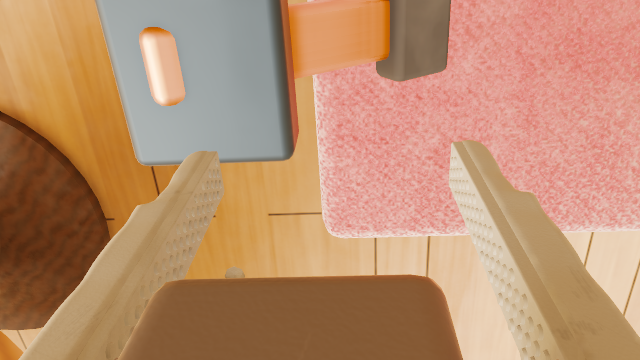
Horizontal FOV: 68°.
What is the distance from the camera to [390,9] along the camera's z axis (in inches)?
10.03

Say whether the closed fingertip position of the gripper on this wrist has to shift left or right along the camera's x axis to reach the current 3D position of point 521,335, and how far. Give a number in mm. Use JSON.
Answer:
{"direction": "right", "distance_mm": 37}

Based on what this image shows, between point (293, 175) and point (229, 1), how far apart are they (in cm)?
91.1

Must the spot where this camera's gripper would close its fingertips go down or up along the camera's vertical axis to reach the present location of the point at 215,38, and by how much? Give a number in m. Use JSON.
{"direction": "up", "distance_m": 0.056}

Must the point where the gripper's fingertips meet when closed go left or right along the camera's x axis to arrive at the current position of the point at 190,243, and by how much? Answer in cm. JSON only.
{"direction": "left", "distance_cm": 4.2}

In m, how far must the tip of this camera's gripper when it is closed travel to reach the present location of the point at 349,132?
0.329

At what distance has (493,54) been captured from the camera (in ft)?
1.476

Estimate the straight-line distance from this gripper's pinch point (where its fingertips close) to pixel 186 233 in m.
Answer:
0.058

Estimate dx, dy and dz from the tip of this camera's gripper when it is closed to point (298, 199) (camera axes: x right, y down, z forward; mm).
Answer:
(-56, 51, 966)

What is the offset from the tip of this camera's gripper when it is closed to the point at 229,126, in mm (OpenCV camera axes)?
(-47, -21, 53)

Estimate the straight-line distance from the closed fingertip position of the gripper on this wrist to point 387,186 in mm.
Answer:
359

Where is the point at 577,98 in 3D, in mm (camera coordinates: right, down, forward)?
(253, -80, 466)

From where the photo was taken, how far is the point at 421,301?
46 millimetres

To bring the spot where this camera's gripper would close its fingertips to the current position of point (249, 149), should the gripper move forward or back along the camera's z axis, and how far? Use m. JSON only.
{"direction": "forward", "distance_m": 0.058}

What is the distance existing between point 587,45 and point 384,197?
0.802ft

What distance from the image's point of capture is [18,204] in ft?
3.669

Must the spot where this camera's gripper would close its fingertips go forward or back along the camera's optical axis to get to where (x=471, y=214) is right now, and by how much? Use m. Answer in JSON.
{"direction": "back", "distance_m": 0.034}

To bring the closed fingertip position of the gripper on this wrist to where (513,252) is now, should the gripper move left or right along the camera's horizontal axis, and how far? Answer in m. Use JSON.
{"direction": "right", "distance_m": 0.038}

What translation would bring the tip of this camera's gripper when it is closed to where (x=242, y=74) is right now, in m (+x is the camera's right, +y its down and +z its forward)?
(-0.039, -0.042, 0.041)

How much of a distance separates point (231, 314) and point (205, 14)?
17.8 centimetres
